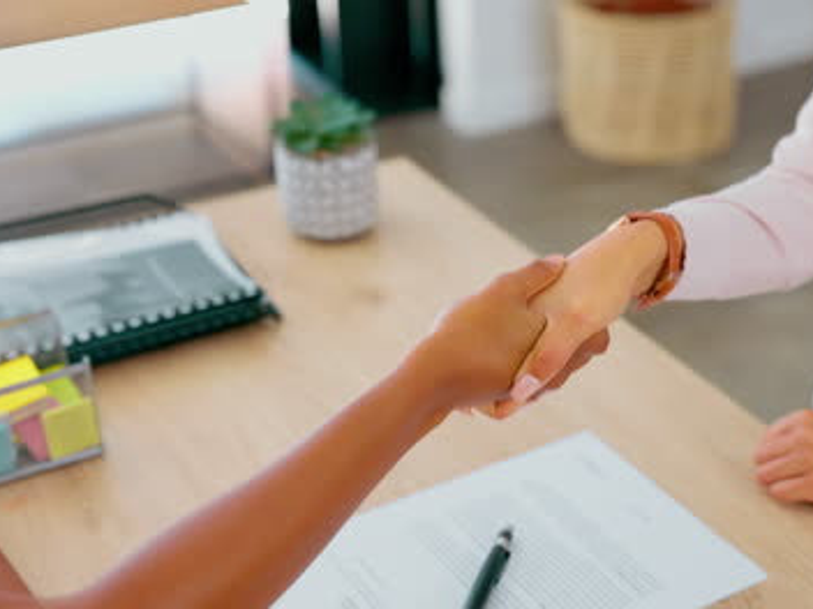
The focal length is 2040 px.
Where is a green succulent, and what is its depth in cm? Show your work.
Location: (324, 125)
Opposite edges: (273, 132), (375, 116)
Span in pixels = √((375 - 273)² + (132 - 116)²) = 103 px
Physical span ≈ 8.8 cm
Distance = focal length × physical span / span in pixels = 2040 × 8.8 / 103 = 174.3 cm
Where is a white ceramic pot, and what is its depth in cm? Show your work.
Location: (329, 192)
Opposite edges: (278, 181), (375, 201)
Span in pixels = √((375 - 278)² + (201 - 181)²) = 99 px
Physical span ≈ 8.5 cm
Distance = focal length × physical span / span in pixels = 2040 × 8.5 / 99 = 175.2 cm
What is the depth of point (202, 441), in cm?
148.9
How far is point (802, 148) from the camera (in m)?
1.658
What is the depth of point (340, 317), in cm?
164.4
